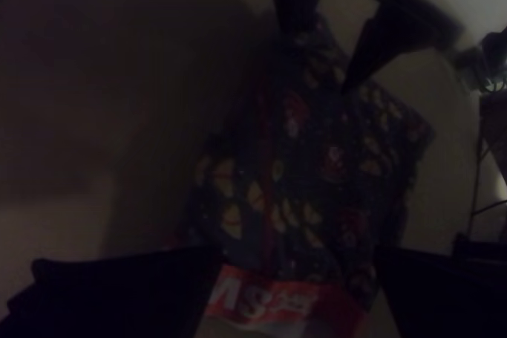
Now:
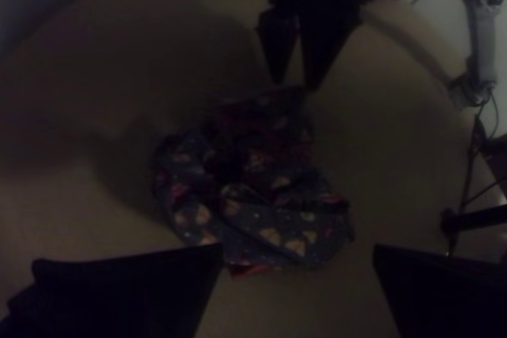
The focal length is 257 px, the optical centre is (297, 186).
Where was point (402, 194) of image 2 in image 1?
[418, 243]
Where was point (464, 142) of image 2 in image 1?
[472, 136]
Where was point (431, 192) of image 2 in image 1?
[445, 222]
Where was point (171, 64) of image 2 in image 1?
[78, 166]
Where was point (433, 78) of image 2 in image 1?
[440, 57]
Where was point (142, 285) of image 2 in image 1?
on the gripper
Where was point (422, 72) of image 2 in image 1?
[428, 52]
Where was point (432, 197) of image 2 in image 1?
[445, 228]
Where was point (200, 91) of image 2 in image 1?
[138, 207]
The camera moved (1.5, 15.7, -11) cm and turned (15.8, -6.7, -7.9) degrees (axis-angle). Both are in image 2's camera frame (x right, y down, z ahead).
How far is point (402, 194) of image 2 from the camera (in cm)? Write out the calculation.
Match in image 1: (418, 243)
Lens distortion: too large to triangulate
Depth by eye ≈ 35.0 cm
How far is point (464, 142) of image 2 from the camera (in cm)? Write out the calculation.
Match in image 1: (472, 136)
Lens distortion: too large to triangulate
Depth by eye ≈ 47.0 cm
